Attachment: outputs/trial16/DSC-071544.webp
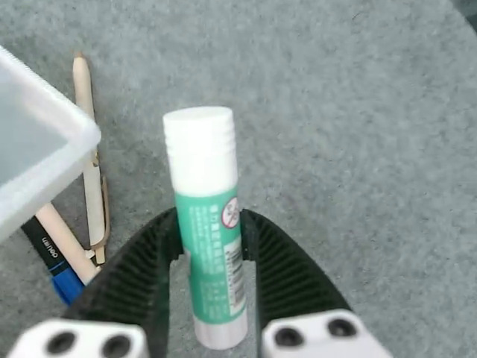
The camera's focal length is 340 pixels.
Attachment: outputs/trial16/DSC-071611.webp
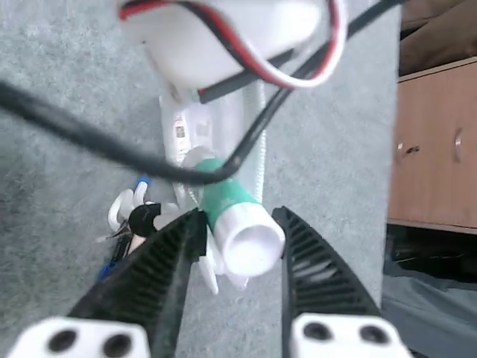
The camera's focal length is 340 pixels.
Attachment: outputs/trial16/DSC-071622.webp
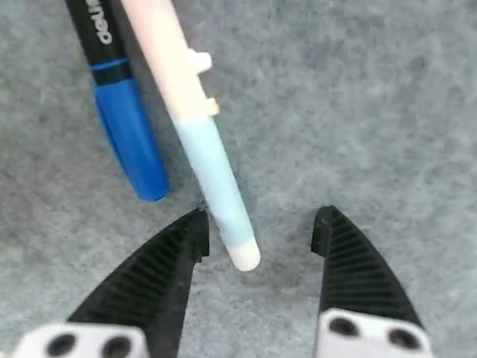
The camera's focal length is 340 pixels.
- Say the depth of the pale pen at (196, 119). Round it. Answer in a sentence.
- Looking through the camera, the pale pen at (196, 119) is about 10 centimeters away.
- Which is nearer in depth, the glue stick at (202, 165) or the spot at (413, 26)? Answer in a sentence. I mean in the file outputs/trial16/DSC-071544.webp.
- Between the glue stick at (202, 165) and the spot at (413, 26), the one more in the foreground is the glue stick at (202, 165).
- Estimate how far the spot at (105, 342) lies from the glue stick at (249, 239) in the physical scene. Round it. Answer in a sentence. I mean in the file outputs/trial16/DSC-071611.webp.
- The segment joining the glue stick at (249, 239) and the spot at (105, 342) has a length of 6 centimeters.
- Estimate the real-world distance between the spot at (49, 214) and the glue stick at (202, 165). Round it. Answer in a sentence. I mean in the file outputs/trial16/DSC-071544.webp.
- Measured in 3D, the distance from the spot at (49, 214) to the glue stick at (202, 165) is 16 centimeters.
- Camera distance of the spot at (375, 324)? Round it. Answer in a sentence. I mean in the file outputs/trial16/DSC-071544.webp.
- The spot at (375, 324) appears at a camera distance of 28 centimeters.
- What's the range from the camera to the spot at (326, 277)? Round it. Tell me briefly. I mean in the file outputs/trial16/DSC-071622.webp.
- The depth of the spot at (326, 277) is 9 centimeters.
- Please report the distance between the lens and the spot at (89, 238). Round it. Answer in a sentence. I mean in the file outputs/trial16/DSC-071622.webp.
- Along the camera's viewing axis, the spot at (89, 238) is 13 centimeters out.
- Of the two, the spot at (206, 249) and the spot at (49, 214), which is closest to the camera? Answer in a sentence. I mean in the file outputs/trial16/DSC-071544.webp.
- Between the spot at (206, 249) and the spot at (49, 214), the one that comes first in depth is the spot at (206, 249).
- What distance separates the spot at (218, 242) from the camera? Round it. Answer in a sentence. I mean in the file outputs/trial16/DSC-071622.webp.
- Relative to the camera, the spot at (218, 242) sits at a depth of 13 centimeters.
